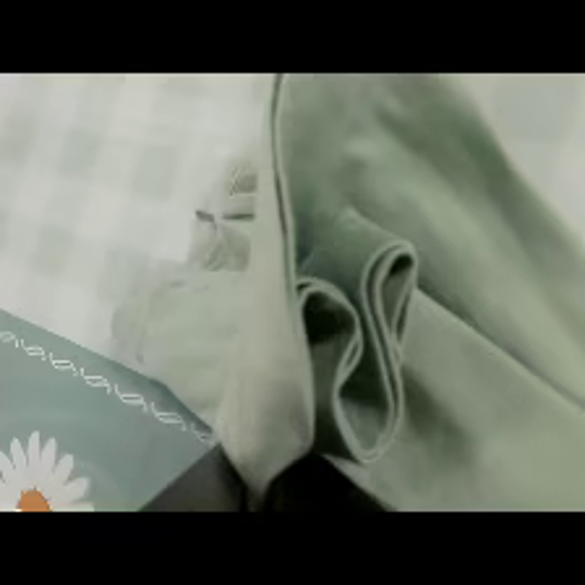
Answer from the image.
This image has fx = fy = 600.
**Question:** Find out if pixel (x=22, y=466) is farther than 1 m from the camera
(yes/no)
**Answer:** no

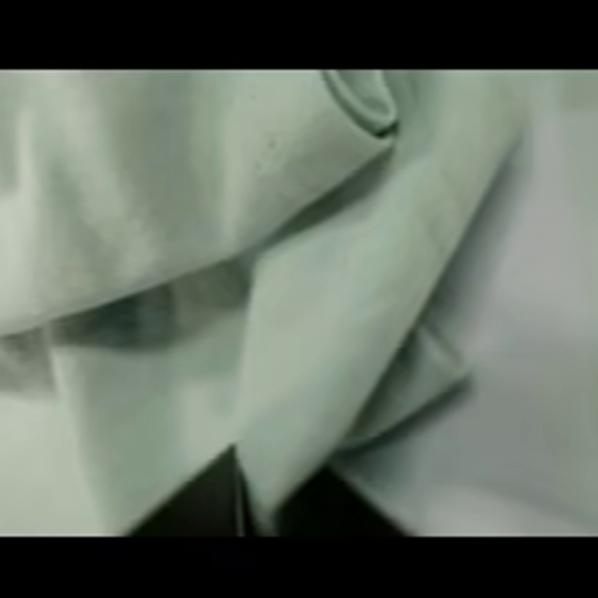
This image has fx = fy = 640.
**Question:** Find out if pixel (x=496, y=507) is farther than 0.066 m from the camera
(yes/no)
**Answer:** yes

